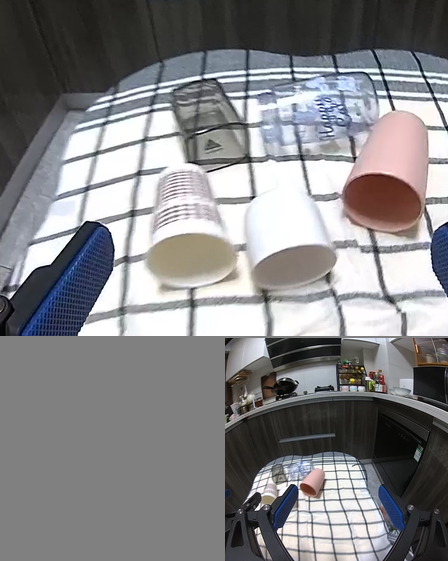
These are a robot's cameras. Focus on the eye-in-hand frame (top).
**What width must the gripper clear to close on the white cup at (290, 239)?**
about 6.3 centimetres

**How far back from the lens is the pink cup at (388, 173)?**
about 30.2 centimetres

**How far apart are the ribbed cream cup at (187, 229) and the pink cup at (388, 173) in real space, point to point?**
about 16.3 centimetres

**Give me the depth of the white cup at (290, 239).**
about 26.8 centimetres

